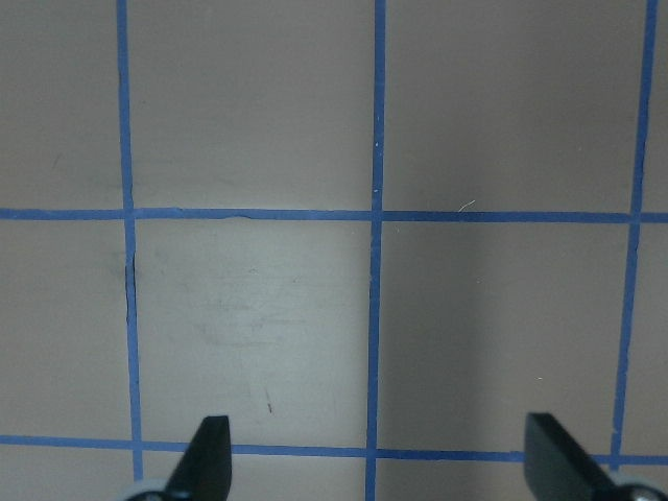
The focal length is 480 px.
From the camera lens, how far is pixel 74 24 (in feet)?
1.491

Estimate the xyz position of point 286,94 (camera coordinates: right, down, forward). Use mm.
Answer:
(-49, -145, 453)

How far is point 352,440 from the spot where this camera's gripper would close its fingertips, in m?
0.354

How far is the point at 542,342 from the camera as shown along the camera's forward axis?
0.468 m

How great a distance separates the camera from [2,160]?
472 millimetres

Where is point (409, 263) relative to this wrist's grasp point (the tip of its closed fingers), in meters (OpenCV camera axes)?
(0.057, -0.045, 0.305)

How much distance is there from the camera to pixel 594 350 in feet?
1.528

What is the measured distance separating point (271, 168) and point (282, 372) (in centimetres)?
20.1

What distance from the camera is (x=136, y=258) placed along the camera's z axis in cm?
47.7

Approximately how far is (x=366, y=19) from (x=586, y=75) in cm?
20.6

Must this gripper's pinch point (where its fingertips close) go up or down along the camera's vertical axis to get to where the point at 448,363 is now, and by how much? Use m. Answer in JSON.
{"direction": "down", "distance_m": 0.054}

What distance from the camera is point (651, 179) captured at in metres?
0.446

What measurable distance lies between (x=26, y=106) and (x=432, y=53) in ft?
1.283

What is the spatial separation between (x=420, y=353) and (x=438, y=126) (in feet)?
0.716

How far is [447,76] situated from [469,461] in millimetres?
376

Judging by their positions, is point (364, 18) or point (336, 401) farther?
point (336, 401)

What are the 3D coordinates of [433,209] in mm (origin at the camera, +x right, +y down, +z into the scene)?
(90, -38, 459)

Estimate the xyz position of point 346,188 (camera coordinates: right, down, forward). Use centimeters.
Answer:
(0.7, -5.8, 46.0)

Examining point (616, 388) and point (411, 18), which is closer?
point (411, 18)

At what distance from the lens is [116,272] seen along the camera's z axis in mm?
479

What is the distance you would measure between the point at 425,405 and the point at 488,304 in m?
0.119

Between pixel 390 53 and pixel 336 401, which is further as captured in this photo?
pixel 336 401

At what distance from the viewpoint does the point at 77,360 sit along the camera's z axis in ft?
1.611

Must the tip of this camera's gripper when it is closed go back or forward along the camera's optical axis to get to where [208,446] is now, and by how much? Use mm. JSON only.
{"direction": "back", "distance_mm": 35}

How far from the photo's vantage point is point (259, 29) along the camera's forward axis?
0.447 m
